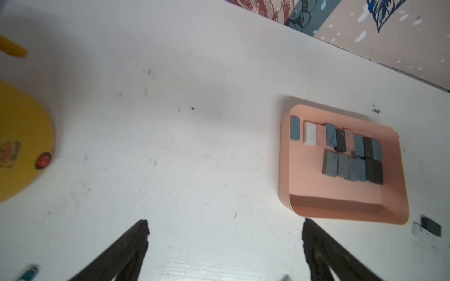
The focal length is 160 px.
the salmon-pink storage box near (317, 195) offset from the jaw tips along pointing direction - 169 mm.
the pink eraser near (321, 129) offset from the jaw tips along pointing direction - 245 mm.
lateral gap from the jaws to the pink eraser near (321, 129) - Right by 207 mm.
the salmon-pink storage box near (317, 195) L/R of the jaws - Right.
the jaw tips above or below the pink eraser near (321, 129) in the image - Below.
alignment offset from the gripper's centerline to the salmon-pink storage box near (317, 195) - Right by 187 mm, down by 151 mm.
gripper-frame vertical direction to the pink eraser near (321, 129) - Down.
